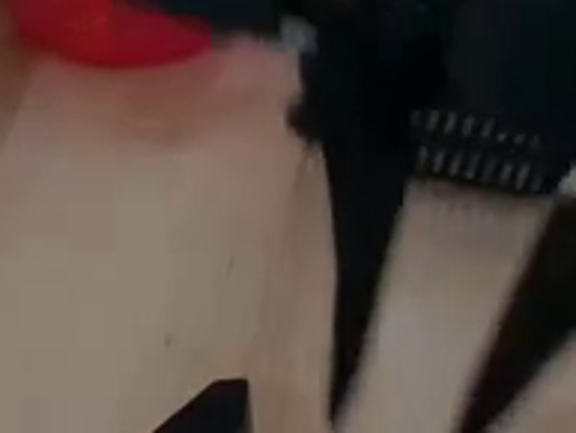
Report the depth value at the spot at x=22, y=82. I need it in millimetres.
421mm
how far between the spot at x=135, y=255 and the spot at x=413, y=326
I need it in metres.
0.103m
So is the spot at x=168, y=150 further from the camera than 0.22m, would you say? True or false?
true
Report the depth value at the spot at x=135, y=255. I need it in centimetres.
35.8cm
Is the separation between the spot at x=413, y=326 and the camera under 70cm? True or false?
true
